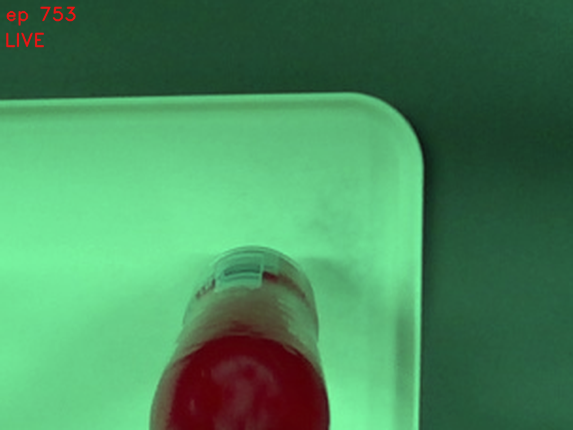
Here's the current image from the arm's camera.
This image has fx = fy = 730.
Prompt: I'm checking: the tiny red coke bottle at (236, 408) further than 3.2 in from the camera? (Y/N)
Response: Y

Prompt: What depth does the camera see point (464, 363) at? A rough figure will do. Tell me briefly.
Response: From where the picture was taken, point (464, 363) is about 14 in away.

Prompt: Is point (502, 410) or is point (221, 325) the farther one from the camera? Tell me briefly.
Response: Checking point (502, 410) against point (221, 325), the farther from the camera turns out to be point (502, 410).

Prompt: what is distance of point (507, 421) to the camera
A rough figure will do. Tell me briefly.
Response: From the lens, point (507, 421) is about 14 in away.

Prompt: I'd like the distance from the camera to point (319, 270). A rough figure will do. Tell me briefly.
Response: Point (319, 270) is at a depth of 14 in.

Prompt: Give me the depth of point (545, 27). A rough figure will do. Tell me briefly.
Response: The distance from the camera to point (545, 27) is 14 in.

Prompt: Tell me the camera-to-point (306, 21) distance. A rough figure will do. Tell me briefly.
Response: Relative to the camera, point (306, 21) sits at a depth of 14 in.

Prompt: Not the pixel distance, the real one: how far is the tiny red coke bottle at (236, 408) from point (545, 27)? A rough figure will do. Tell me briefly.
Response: The tiny red coke bottle at (236, 408) and point (545, 27) are 10 in apart.

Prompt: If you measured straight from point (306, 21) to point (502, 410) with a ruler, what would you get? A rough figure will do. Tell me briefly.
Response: In the real scene, point (306, 21) and point (502, 410) are separated by 8 in, point to point.

